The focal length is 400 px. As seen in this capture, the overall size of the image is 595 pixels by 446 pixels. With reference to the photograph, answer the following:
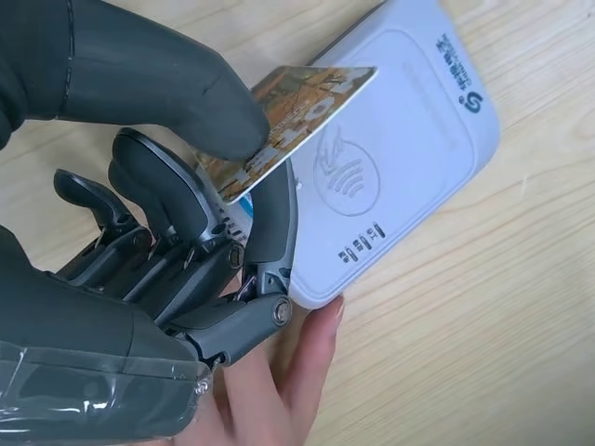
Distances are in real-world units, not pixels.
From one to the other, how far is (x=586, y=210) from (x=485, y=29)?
13.2 cm

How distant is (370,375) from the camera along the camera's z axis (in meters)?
0.24

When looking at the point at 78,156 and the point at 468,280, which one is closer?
the point at 78,156

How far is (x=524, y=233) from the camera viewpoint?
251 millimetres

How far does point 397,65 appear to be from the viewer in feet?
0.57

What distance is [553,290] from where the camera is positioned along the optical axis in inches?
10.58

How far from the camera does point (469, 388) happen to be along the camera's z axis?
265mm

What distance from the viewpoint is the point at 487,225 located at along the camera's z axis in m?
0.24

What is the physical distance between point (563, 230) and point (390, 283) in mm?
119

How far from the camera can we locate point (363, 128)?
0.17 metres

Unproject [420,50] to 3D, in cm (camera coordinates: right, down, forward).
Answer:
(5.2, -7.3, 17.5)

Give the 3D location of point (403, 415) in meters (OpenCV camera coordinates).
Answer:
(0.065, 0.120, 0.253)

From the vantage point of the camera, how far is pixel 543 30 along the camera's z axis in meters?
0.22

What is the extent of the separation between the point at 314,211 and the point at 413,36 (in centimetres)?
8.4

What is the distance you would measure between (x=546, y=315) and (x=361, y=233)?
165mm

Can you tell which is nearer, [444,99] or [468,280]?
[444,99]

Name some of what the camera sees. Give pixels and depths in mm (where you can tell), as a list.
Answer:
- white card reader (401, 158): 183 mm
- ID card (289, 122)
